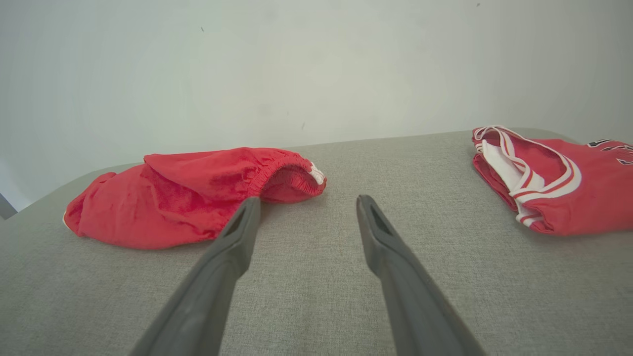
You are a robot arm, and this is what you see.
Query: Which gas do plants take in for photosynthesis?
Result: Plants take in carbon dioxide for photosynthesis.
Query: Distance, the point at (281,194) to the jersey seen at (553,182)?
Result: 26.9 cm
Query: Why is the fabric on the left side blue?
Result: It isn't blue; the fabric on the left is red.
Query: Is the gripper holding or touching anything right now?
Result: No, nothing
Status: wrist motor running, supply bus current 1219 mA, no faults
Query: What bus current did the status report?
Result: The reported bus current is 1219 mA.
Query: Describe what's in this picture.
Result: Two open gripper fingers point toward a grey surface with a piece of red fabric on the left and a red and white one on the right, in front of a pale wall.
